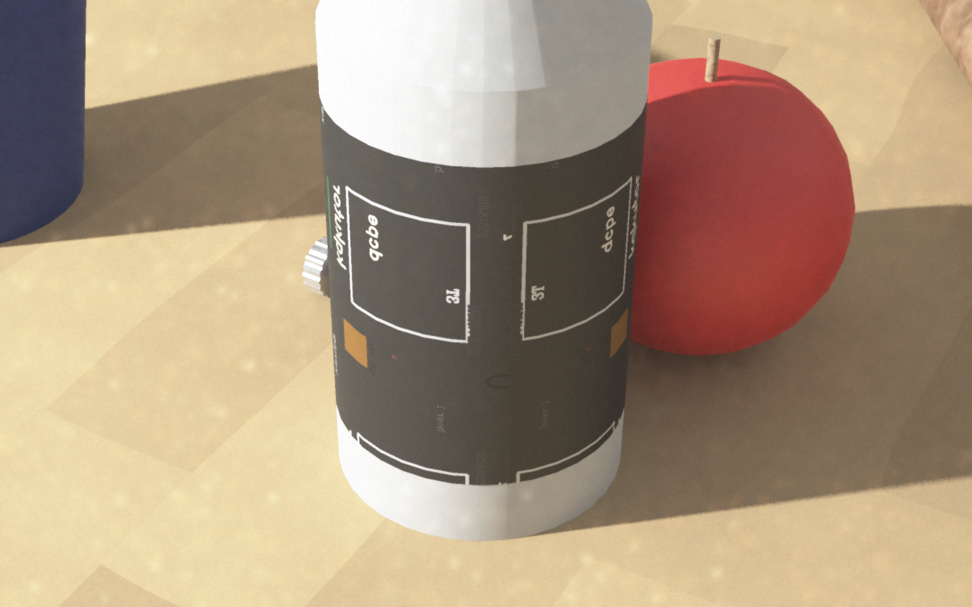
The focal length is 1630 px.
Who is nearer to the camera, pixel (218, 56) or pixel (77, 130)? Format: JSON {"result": "pixel (77, 130)"}
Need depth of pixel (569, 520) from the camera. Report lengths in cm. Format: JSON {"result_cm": 33.5}
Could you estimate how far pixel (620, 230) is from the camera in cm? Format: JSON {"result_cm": 30.4}
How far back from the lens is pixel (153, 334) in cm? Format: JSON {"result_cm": 38.7}
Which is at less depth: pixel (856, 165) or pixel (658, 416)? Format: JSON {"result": "pixel (658, 416)"}
